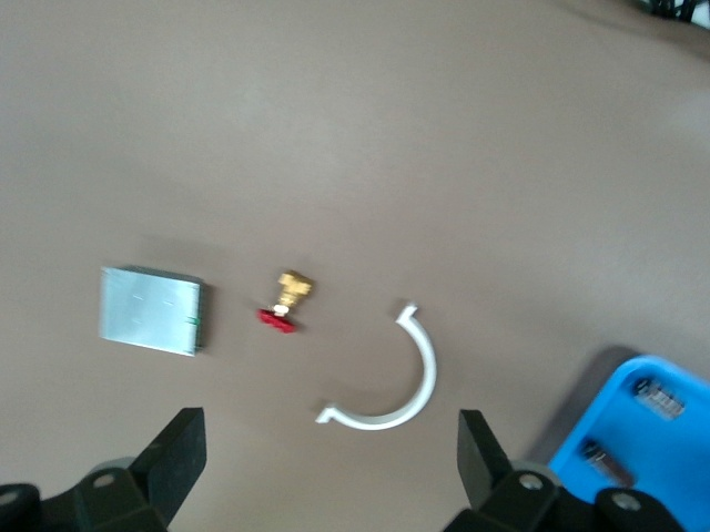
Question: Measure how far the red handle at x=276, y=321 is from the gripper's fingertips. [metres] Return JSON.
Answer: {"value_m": 0.377}

